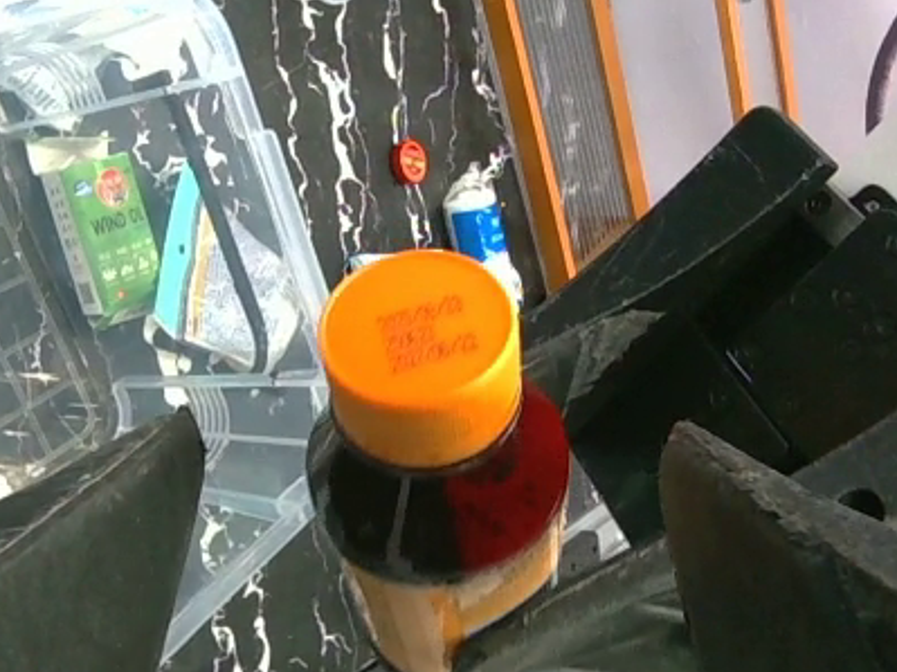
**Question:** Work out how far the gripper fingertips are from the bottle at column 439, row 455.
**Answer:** Roughly 2.6 centimetres.

